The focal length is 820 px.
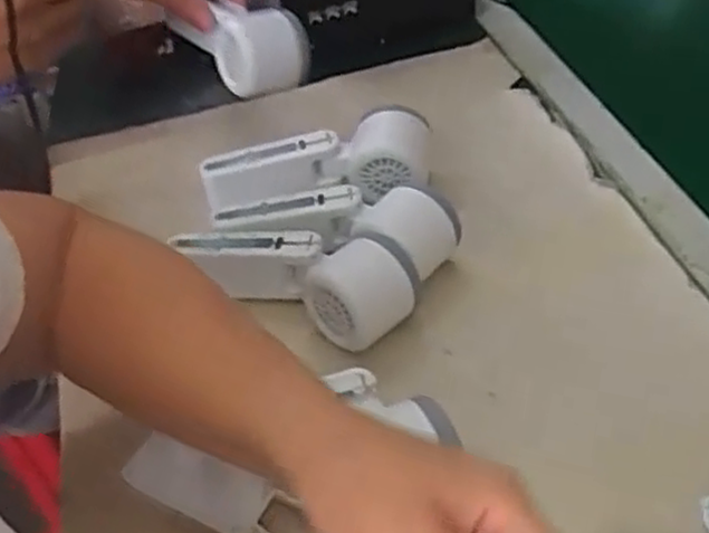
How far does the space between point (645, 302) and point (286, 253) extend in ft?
0.747

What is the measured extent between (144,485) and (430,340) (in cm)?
19.7

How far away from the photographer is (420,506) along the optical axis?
266 mm

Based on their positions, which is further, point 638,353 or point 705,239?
point 705,239

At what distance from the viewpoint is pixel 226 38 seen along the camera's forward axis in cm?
60.0

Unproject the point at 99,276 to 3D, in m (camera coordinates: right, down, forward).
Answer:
(-0.121, 0.005, 0.390)

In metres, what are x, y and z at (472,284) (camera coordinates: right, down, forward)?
(0.080, 0.012, 0.560)

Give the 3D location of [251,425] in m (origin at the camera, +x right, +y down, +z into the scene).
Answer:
(-0.039, 0.060, 0.313)

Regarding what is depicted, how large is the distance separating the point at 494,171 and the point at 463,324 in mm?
148

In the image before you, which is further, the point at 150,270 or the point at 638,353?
the point at 638,353

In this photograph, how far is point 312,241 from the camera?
52.9 centimetres

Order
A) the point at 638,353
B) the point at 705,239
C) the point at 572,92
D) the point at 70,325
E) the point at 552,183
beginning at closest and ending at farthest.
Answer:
the point at 70,325, the point at 638,353, the point at 705,239, the point at 552,183, the point at 572,92

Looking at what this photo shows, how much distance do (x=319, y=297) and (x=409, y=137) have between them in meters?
0.164

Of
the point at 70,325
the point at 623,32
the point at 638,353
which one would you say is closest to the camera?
the point at 70,325

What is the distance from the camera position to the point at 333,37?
0.739m

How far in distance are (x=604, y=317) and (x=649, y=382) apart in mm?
52

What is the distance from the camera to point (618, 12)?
1297 millimetres

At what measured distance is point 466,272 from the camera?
56.7cm

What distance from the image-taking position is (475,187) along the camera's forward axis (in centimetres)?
62.6

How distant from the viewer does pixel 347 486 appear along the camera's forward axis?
278 millimetres

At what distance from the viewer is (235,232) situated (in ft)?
1.790

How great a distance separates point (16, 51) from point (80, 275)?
8.96 inches

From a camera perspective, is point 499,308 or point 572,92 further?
point 572,92
